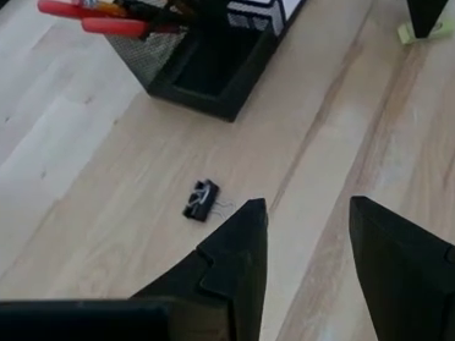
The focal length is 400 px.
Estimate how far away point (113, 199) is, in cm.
35.6
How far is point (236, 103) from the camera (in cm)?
36.7
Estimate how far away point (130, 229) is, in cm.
33.8
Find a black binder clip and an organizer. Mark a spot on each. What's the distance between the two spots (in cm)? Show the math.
Black binder clip: pixel (207, 190), depth ≈ 32.8 cm
Organizer: pixel (196, 65), depth ≈ 40.3 cm
Difference across the image ≈ 12.0 cm
Depth difference = 40.3 - 32.8 = 7.5 cm
Straight-line distance = √(difference across the image² + depth difference²) = √(12.0² + 7.5²) = 14.2 cm
